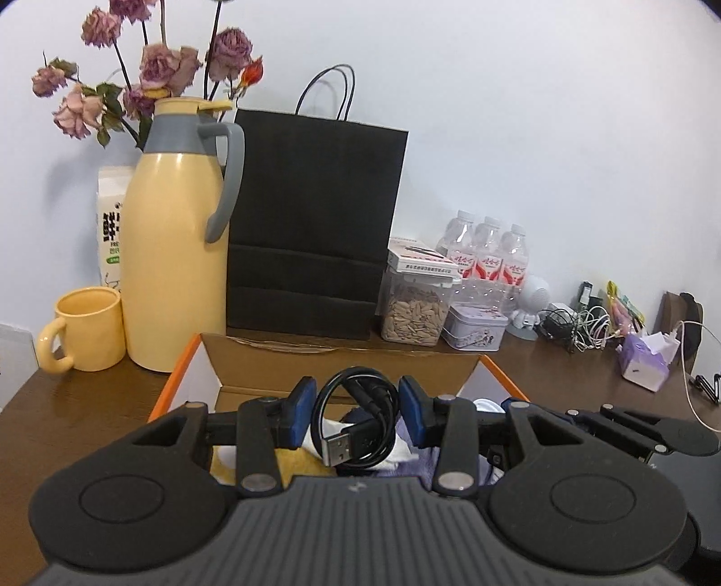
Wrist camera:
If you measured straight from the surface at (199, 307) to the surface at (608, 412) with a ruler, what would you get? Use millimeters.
388 mm
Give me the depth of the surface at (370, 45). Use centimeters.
47.3 cm
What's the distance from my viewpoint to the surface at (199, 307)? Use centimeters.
34.9 cm
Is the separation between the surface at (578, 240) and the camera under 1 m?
yes
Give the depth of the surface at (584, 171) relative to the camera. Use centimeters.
61.8 cm
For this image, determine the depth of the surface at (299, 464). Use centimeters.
18.8 cm
